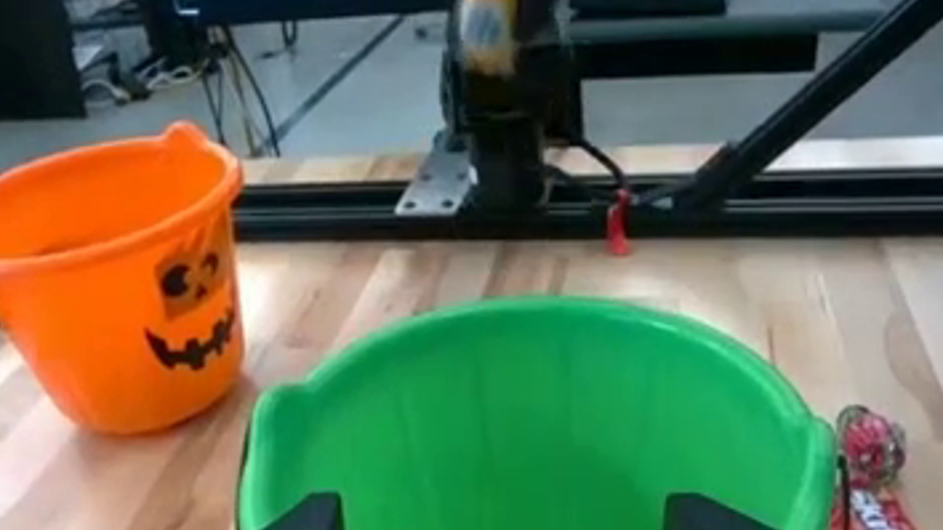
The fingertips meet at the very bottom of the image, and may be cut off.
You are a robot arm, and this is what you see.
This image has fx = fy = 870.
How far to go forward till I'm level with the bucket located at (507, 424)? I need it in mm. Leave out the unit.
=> 214
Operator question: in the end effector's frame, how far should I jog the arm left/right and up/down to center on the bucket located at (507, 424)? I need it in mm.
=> 20 to the right and 77 down
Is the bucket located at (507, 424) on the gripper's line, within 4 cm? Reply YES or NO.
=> NO.
